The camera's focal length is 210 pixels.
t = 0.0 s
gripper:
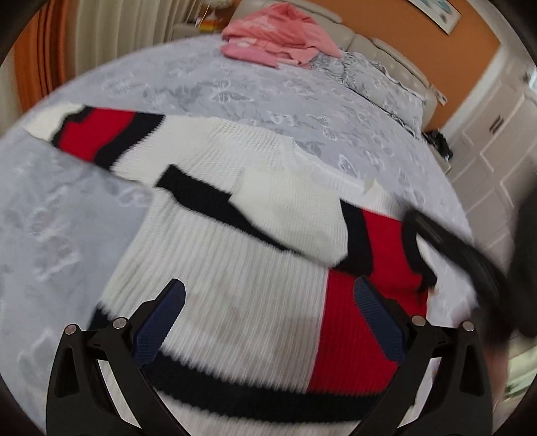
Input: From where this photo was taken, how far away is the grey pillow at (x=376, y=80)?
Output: 1072 mm
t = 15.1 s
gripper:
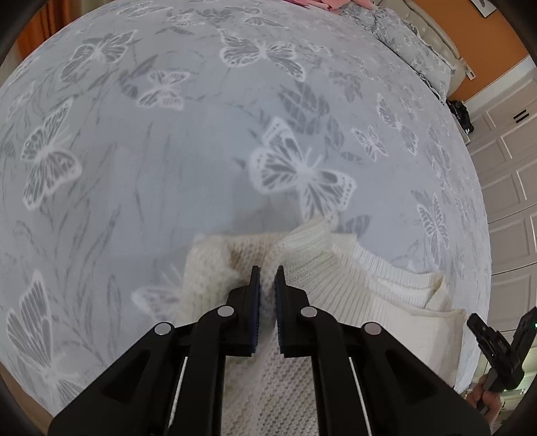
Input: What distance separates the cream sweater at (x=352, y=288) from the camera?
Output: 157 mm
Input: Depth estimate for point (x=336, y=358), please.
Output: 49 mm
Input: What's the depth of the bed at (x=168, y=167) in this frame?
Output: 143 mm
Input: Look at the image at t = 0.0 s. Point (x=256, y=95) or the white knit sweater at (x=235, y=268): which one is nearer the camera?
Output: the white knit sweater at (x=235, y=268)
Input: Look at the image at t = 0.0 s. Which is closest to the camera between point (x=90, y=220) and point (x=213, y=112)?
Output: point (x=90, y=220)
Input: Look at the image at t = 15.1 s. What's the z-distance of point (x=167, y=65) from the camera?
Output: 169 mm
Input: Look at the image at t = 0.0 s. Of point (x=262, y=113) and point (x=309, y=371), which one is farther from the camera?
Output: point (x=262, y=113)
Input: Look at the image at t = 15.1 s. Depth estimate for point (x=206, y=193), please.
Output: 148 mm
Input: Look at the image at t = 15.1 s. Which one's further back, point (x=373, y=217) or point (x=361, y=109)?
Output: point (x=361, y=109)
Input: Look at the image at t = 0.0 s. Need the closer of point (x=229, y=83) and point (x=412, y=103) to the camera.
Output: point (x=229, y=83)
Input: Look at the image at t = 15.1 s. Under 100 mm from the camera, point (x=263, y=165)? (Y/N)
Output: N
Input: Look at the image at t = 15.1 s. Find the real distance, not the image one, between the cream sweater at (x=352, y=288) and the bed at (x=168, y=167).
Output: 178 mm
